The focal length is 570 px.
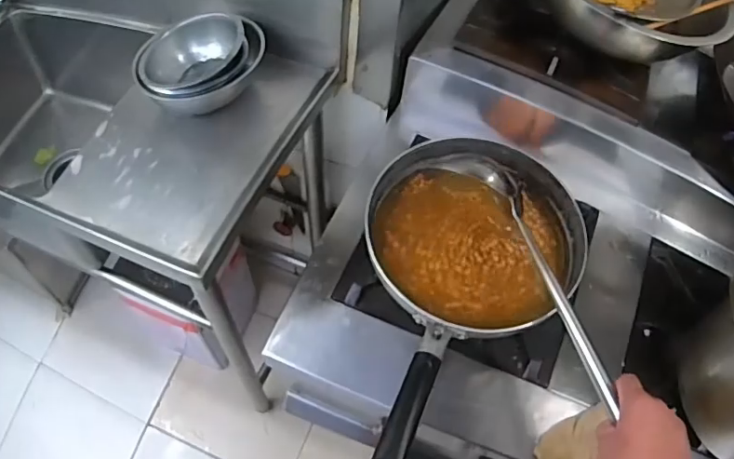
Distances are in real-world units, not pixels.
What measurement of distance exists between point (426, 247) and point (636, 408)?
13.43 inches

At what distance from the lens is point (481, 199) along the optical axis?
78.5 centimetres

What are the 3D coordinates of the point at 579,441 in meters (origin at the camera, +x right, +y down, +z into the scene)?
(0.269, 0.263, 0.654)

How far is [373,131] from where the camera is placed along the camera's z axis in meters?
0.993

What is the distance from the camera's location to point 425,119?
0.951m

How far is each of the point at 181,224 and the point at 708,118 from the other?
86.5 centimetres

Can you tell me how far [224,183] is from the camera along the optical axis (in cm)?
75.4

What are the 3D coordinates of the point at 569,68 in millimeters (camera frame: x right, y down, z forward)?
(328, -284, 901)

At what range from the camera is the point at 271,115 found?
838 millimetres

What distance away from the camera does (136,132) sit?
0.816 meters

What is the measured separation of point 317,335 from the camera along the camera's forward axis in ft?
2.448

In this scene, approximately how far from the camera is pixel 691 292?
78.2cm

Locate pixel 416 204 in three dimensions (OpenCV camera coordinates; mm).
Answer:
(65, -34, 772)

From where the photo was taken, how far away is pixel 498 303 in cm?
71.0
